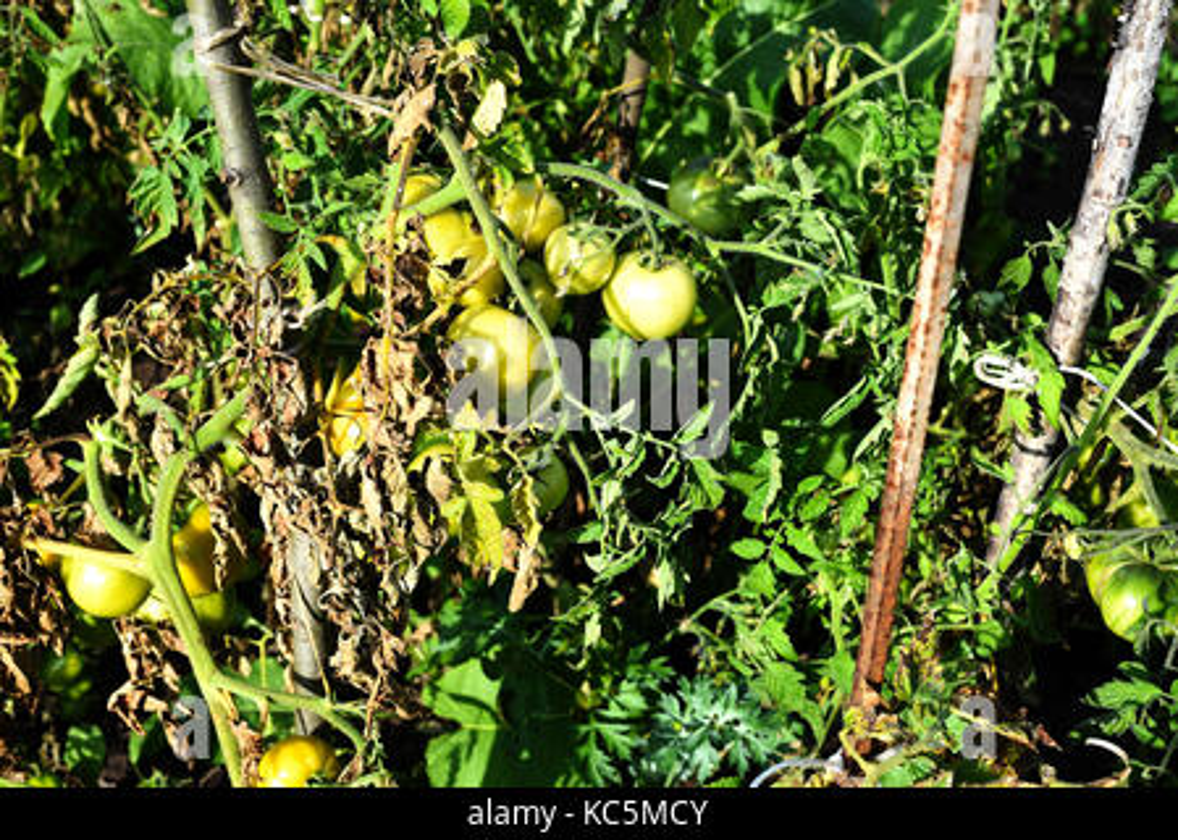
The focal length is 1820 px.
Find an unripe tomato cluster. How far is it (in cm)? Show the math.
Position in the image: (549, 284)
Opposite edges: (329, 389), (728, 206)
Span in pixels = sqrt((728 - 329)^2 + (389 - 206)^2) = 439 px
True span: about 27.9 cm
Depth = focal length * true span / span in pixels = 1820 * 27.9 / 439 = 115.7 cm
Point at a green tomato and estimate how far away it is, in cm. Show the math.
Position in the image: (463, 250)
Opposite edges: (439, 211), (486, 303)
Span in pixels = sqrt((486 - 439)^2 + (303 - 211)^2) = 103 px
True span: about 6.4 cm
Depth = focal length * true span / span in pixels = 1820 * 6.4 / 103 = 113.1 cm
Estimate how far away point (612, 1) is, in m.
1.174
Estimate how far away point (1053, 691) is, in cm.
147.2
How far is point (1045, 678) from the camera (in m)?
1.488
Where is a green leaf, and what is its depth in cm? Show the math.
Position in the image: (470, 720)
Opposite edges: (455, 786), (470, 660)
Span in pixels = sqrt((470 - 455)^2 + (786 - 660)^2) = 127 px
True span: about 10.3 cm
Depth = focal length * true span / span in pixels = 1820 * 10.3 / 127 = 147.6 cm
